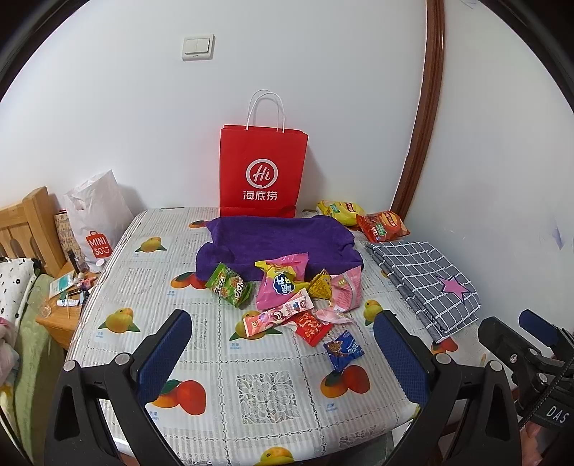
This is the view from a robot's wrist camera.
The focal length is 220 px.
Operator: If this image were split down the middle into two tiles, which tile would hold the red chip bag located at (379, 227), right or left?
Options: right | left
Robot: right
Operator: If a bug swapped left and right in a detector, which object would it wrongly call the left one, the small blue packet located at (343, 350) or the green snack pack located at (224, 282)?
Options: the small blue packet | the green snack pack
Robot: the small blue packet
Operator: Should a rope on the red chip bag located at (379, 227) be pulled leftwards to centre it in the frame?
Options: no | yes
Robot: yes
